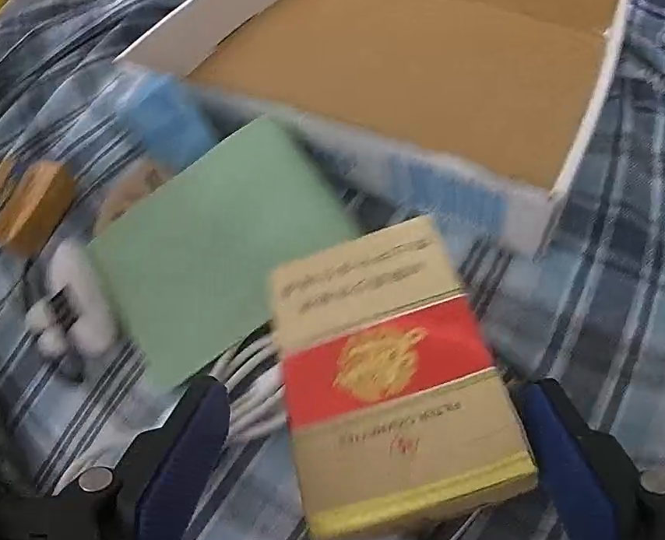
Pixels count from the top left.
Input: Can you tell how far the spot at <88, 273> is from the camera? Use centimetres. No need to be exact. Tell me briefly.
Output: Close to 17 cm.
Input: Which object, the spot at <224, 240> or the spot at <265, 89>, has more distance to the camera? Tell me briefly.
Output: The spot at <265, 89>.
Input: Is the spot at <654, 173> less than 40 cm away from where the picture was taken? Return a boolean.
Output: True
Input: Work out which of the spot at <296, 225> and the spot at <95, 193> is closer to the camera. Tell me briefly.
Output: The spot at <296, 225> is nearer the lens.
